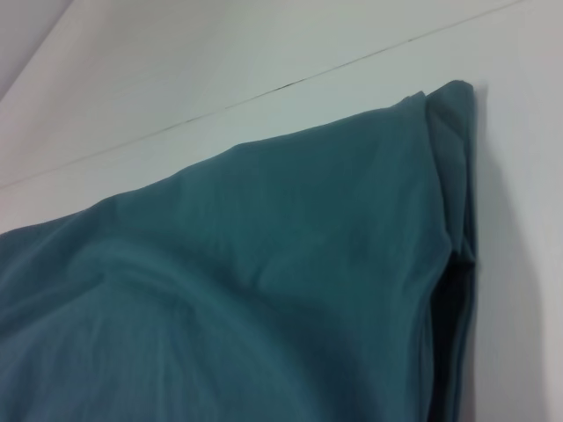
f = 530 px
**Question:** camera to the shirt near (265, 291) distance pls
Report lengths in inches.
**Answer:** roughly 12.8 inches

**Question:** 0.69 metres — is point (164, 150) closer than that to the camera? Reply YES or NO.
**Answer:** YES

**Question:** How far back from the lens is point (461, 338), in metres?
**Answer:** roughly 0.248 metres

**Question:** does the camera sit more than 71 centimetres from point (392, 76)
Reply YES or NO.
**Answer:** NO

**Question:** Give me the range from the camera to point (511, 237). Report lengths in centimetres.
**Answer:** roughly 26.5 centimetres

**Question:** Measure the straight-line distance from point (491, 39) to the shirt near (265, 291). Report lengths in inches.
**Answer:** roughly 8.8 inches

